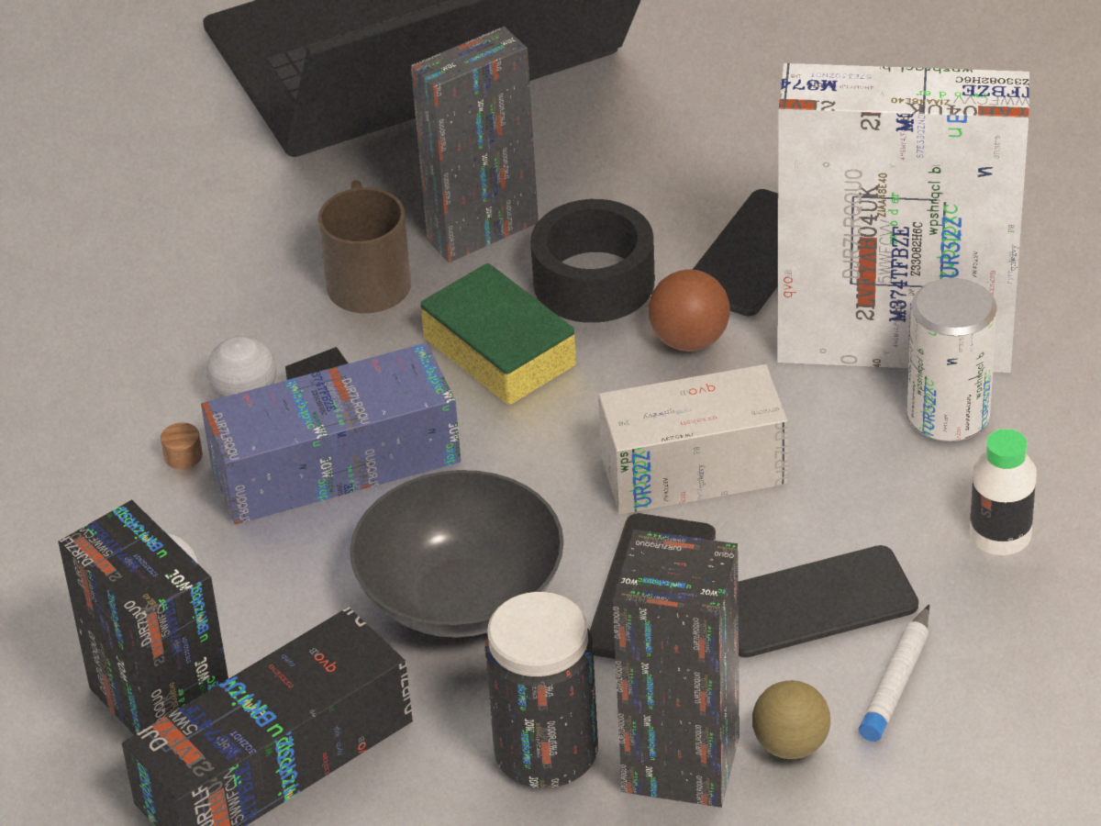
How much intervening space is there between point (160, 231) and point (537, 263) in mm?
348

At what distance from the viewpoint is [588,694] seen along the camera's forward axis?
232.4cm

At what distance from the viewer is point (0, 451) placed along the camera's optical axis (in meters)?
2.65

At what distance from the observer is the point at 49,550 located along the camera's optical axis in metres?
2.57

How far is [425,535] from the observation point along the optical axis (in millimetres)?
2538

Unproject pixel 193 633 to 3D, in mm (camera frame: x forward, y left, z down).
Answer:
(2338, 254, 157)

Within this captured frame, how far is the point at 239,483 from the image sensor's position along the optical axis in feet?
8.36

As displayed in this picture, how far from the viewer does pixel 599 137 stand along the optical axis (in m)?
2.90

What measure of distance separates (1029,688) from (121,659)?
0.66 m

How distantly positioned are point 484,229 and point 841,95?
0.41 m

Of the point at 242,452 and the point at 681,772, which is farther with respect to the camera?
the point at 242,452

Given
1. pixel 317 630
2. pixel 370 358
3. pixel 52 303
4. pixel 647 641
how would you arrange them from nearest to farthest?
pixel 647 641, pixel 317 630, pixel 370 358, pixel 52 303

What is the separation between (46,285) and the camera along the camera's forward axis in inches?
109.96

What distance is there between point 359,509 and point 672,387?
0.866 feet

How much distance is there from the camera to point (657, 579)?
2.23m

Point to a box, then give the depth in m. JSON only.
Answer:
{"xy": [141, 617], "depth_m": 2.292}

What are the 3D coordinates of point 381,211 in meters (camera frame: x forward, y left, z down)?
(2.758, 0.142, -0.169)

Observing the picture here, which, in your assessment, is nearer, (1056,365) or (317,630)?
(317,630)
